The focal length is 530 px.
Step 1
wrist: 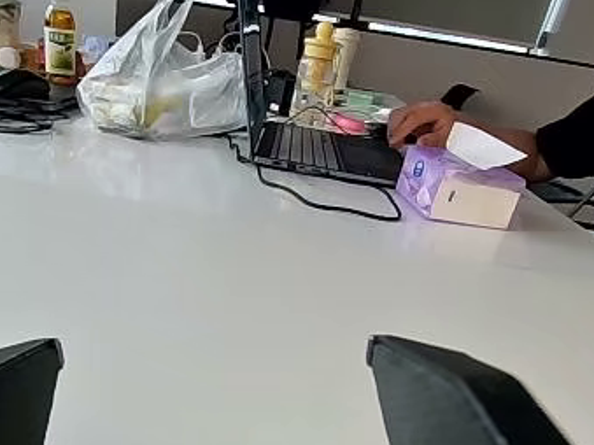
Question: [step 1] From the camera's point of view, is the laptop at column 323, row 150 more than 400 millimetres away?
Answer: Yes.

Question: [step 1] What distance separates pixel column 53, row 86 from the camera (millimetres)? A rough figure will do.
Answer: The range from the camera to pixel column 53, row 86 is 976 millimetres.

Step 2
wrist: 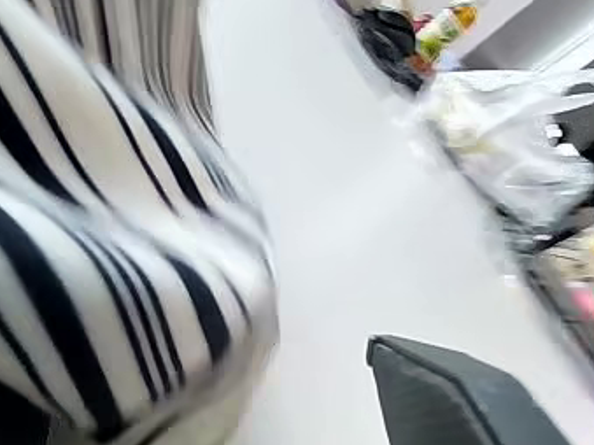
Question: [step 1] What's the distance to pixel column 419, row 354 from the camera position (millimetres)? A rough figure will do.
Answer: Seen from the camera, pixel column 419, row 354 lies at a depth of 86 millimetres.

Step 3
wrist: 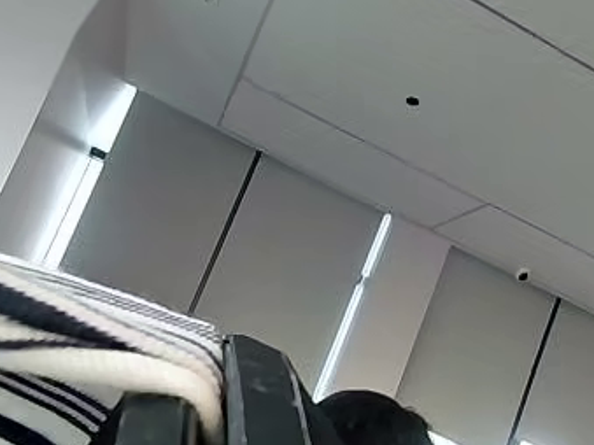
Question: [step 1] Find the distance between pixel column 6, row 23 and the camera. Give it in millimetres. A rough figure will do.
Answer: Looking through the camera, pixel column 6, row 23 is about 1161 millimetres away.

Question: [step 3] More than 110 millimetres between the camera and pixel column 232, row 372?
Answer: No.

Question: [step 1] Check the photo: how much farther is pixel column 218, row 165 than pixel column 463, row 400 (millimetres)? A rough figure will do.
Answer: Behind pixel column 463, row 400, at a greater camera distance, sits pixel column 218, row 165, by 654 millimetres.

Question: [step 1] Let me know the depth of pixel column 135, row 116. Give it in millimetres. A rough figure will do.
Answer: Relative to the camera, pixel column 135, row 116 sits at a depth of 800 millimetres.

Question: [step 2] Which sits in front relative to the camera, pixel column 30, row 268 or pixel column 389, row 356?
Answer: Comparing pixel column 30, row 268 and pixel column 389, row 356, the smaller distance from the camera belongs to pixel column 30, row 268.

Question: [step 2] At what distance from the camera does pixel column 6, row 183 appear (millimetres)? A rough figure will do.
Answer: The estimated depth of pixel column 6, row 183 from the camera is 70 millimetres.

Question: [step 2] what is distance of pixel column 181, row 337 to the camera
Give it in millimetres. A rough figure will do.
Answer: Looking through the camera, pixel column 181, row 337 is about 74 millimetres away.

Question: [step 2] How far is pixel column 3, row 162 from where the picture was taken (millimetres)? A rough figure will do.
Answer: From the look of it, pixel column 3, row 162 is 72 millimetres from the camera.

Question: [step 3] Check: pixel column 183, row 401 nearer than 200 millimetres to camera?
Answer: Yes.

